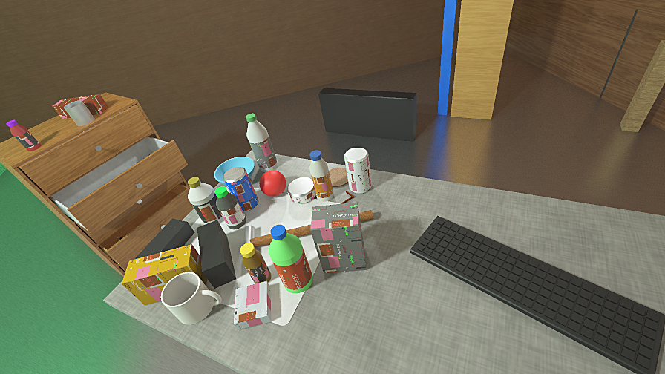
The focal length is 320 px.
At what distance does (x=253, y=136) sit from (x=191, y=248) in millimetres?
396

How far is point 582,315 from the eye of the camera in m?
0.585

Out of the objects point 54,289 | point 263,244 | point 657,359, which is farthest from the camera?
point 54,289

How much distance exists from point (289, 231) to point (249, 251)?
0.520 ft

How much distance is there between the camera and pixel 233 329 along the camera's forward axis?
688 millimetres

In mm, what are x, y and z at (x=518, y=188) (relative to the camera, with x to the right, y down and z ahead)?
(1081, 11, 1878)

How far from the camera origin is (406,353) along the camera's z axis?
23.55 inches

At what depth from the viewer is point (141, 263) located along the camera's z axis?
29.02 inches

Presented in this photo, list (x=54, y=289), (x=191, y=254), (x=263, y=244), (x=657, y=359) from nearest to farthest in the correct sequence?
1. (x=657, y=359)
2. (x=191, y=254)
3. (x=263, y=244)
4. (x=54, y=289)

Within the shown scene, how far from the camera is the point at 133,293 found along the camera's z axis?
28.81 inches

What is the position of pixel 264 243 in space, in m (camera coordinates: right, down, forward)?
(-0.175, 0.146, 0.832)

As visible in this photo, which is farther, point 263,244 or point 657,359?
point 263,244

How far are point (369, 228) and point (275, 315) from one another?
1.008 feet

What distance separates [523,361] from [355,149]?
1.932ft

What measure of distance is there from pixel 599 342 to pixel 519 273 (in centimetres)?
15.9

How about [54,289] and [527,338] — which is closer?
[527,338]

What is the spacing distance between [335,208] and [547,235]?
1.611 ft

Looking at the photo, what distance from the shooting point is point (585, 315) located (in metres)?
0.585

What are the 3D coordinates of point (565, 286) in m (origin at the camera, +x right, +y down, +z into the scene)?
(0.452, 0.193, 0.626)

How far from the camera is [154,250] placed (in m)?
0.830

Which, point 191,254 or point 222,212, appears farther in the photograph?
point 222,212

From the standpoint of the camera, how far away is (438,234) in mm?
765

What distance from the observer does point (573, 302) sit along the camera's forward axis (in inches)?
23.84
